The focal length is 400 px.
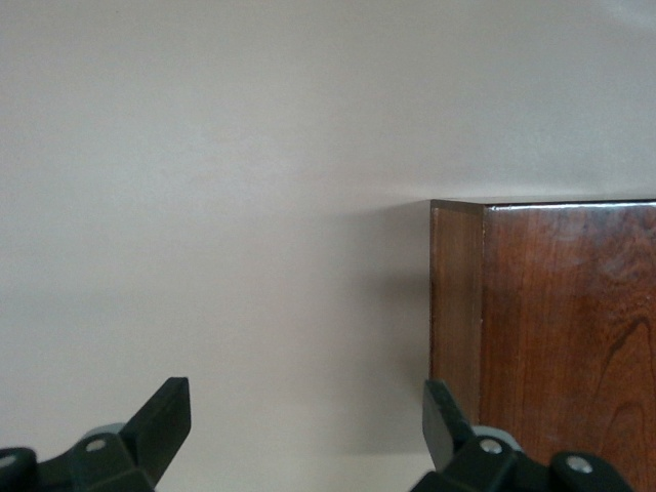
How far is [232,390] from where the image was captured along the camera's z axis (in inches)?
24.87

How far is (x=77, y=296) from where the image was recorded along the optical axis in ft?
2.01

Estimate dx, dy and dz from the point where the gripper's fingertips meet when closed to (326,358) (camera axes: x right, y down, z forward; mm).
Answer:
(3, 107, 458)

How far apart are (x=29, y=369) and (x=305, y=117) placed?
590 millimetres

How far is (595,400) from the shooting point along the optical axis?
40.0 centimetres

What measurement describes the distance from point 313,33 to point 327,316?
410 mm

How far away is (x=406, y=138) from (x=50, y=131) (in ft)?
1.70

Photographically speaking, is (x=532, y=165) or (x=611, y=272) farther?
(x=532, y=165)

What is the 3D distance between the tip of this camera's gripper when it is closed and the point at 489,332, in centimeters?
28.2

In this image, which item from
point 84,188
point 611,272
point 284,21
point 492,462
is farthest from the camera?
point 84,188

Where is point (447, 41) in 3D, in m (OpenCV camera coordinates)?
(0.163, -0.292, 0.552)

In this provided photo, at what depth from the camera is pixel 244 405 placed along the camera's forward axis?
2.084 ft

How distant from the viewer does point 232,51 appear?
0.56 metres

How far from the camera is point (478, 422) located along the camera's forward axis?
0.41m

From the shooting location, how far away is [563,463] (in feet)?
0.32

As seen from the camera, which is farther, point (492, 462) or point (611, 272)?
point (611, 272)

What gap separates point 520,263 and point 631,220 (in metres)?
0.11

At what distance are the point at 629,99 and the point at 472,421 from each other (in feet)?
1.65

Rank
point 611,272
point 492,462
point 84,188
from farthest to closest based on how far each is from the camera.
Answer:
point 84,188 → point 611,272 → point 492,462

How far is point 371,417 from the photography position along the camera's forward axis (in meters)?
0.64

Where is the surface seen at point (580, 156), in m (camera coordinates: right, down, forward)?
(0.363, -0.137, 0.573)

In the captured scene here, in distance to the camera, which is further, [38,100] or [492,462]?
[38,100]

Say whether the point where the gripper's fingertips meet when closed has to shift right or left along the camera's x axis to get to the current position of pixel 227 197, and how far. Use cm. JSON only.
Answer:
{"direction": "left", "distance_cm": 14.4}

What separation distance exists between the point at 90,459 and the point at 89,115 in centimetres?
60.9

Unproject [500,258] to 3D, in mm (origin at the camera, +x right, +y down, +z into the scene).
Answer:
(163, 8, 381)

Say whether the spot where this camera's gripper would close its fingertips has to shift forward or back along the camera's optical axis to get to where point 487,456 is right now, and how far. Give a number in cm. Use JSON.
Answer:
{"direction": "back", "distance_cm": 6.4}

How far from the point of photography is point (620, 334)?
0.39m
